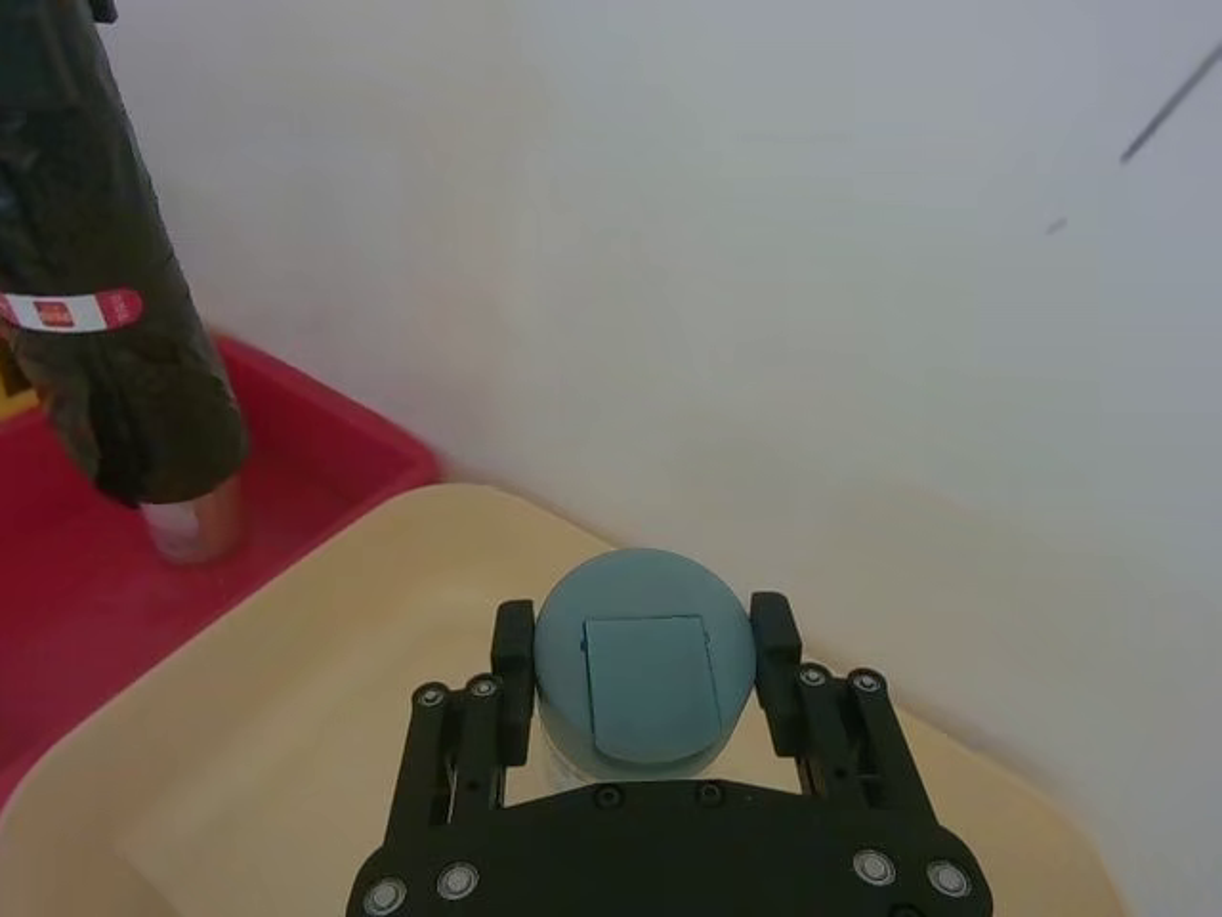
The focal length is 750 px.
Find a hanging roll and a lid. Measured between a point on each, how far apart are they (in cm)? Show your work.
Hanging roll: pixel (105, 268), depth ≈ 18.1 cm
Lid: pixel (648, 673), depth ≈ 15.8 cm
Difference across the image ≈ 15.9 cm
Depth difference = 18.1 - 15.8 = 2.3 cm
Distance = sqrt(difference across the image^2 + depth difference^2) = sqrt(15.9^2 + 2.3^2) = 16.1 cm
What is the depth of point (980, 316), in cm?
23.1
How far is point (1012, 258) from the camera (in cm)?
21.6
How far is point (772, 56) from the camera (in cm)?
22.8
